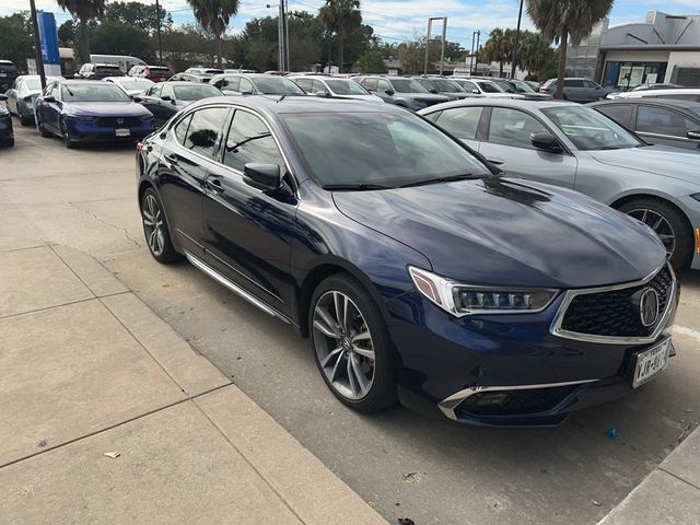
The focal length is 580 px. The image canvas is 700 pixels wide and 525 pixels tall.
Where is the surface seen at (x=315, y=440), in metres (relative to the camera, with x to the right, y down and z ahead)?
(-0.17, 0.89, 2.90)

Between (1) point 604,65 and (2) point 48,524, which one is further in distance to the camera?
(1) point 604,65

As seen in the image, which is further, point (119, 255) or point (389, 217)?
point (119, 255)

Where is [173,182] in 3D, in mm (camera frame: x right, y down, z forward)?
(-1453, -661, 4758)

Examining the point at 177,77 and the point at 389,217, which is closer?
the point at 389,217

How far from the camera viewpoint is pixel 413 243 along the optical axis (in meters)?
2.77

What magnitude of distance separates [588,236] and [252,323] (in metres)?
2.40

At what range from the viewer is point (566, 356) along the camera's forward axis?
2.46 metres

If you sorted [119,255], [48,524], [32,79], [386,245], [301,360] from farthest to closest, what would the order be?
1. [32,79]
2. [119,255]
3. [301,360]
4. [386,245]
5. [48,524]

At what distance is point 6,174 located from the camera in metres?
10.0

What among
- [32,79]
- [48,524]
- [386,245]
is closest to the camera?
[48,524]

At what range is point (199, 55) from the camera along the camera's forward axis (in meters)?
62.1

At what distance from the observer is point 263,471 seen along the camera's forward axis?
2.59 m

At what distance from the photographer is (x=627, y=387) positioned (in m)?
2.63

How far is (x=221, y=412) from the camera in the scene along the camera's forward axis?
302cm

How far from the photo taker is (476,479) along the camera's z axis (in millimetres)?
2637

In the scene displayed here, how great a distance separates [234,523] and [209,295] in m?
2.65

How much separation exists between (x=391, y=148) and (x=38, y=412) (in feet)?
8.56

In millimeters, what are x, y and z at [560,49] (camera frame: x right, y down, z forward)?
(9217, -9312, 25328)

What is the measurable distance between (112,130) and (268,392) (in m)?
11.2

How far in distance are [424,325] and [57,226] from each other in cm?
564

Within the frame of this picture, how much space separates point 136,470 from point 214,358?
1183 mm

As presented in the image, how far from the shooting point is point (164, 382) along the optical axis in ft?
10.8
